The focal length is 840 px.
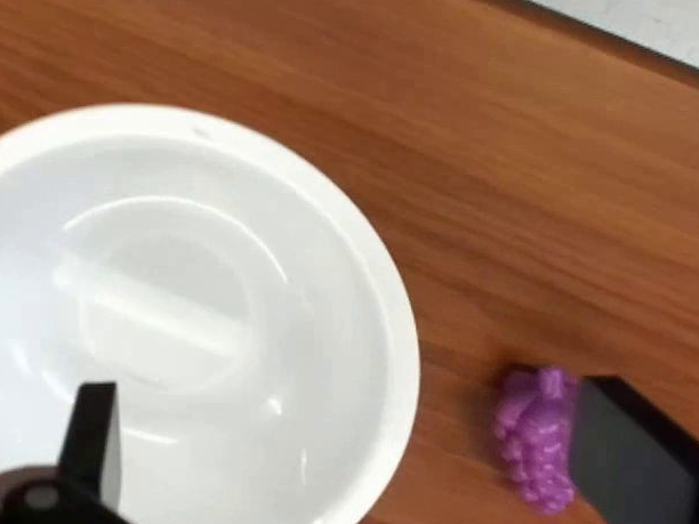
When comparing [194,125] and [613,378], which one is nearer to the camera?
[613,378]

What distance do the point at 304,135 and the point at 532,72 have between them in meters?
0.10

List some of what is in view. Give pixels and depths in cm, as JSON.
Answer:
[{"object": "purple raspberry", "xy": [537, 438], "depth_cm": 37.3}, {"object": "table", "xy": [571, 164], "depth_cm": 38.0}, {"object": "white bowl", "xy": [181, 244], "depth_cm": 37.6}]

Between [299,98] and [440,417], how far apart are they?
0.543 feet

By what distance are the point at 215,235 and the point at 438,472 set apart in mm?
163

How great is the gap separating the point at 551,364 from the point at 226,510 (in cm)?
16.4

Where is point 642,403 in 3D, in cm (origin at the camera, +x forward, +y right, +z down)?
(15.1, 4.9, 2.4)

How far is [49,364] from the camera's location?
386 mm

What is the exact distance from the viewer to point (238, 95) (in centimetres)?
36.7

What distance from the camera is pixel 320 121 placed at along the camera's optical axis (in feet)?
1.22

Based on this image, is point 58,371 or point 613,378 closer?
point 613,378

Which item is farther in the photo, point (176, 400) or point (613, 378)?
point (176, 400)

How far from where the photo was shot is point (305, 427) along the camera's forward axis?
0.38m

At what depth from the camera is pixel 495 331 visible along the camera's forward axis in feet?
1.31

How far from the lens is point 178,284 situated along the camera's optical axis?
1.254 feet

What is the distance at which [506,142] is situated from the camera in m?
0.38

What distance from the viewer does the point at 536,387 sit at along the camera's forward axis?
1.264 feet

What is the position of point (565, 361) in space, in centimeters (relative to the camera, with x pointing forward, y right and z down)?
(40.6, 9.8, 4.6)
